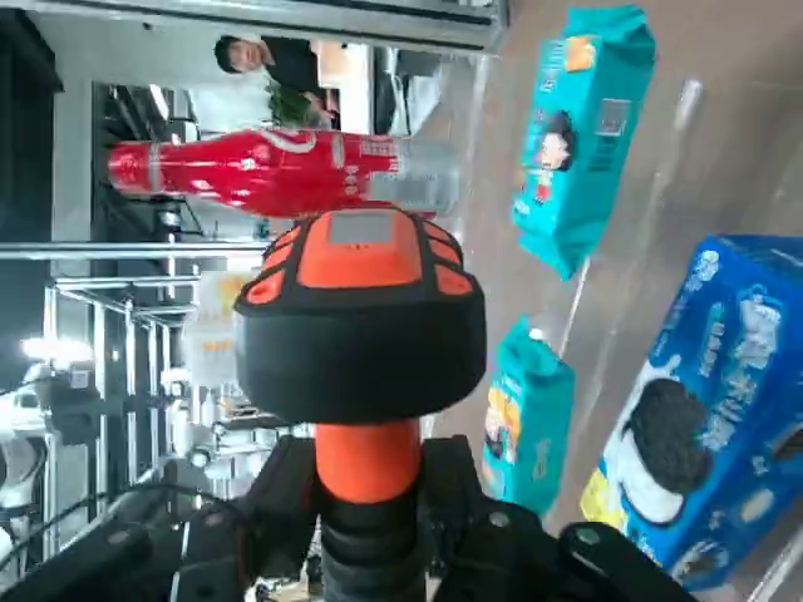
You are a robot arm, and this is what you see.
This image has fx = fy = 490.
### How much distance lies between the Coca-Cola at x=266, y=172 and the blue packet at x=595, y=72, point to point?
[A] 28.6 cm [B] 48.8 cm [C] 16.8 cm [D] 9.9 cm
[C]

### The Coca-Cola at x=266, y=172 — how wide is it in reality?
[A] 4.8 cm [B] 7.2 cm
[A]

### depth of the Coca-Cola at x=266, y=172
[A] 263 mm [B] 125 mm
[A]

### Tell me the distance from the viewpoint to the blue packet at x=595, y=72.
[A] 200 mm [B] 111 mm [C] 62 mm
[A]

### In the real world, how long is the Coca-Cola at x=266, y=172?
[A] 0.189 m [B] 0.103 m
[A]

